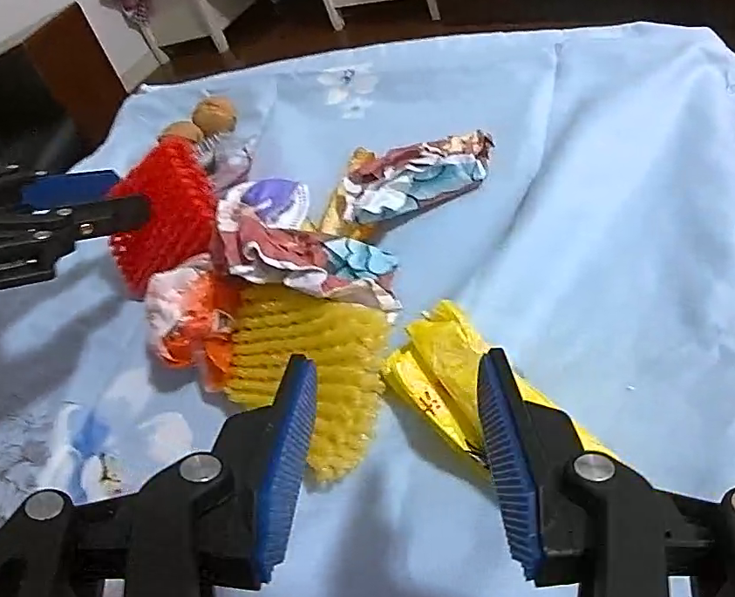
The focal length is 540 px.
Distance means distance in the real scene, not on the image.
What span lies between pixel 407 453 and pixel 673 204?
0.166 meters

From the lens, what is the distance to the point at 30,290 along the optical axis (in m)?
0.344

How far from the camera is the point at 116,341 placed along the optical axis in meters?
0.286

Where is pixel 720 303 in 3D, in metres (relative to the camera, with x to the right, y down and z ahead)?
(0.140, 0.006, 0.182)

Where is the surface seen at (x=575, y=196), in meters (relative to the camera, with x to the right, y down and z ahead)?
(0.100, -0.047, 0.241)

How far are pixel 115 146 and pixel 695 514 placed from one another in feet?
1.597

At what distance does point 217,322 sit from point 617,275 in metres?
0.169

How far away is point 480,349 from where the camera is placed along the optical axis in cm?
17.7

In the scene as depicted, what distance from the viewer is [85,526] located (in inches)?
2.71

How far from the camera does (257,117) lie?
0.384 m

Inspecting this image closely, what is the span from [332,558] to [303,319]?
0.089 metres

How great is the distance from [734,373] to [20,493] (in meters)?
0.339

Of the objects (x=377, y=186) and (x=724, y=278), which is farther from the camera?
(x=377, y=186)

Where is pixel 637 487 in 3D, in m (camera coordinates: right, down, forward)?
(0.040, 0.030, 0.071)

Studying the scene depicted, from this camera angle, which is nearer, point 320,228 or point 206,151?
point 320,228

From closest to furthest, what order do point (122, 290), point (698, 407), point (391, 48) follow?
point (698, 407) < point (122, 290) < point (391, 48)

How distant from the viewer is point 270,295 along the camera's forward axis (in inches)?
8.30

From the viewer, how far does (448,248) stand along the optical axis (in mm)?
256

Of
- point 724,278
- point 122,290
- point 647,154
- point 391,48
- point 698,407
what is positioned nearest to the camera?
point 698,407

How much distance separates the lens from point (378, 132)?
0.330 m

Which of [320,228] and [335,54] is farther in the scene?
[335,54]

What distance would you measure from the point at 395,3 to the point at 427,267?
65.84 inches

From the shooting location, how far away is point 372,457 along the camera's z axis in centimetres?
20.1
